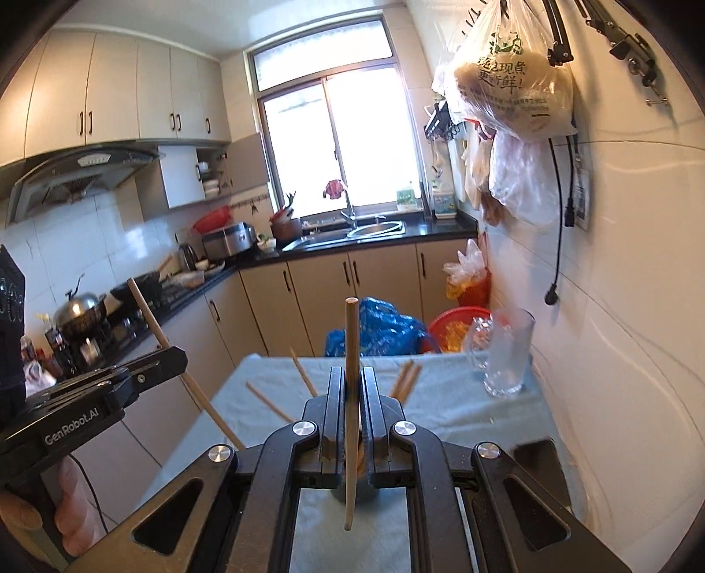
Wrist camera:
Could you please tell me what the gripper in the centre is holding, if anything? The gripper is holding a thin wooden stick upright between its jaws.
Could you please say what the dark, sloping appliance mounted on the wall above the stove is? A range hood
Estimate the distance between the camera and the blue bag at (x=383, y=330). 820 millimetres.
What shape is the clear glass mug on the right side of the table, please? The mug is roughly cylindrical, with a handle on its side.
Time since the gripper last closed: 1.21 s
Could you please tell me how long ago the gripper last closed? 1.21 s
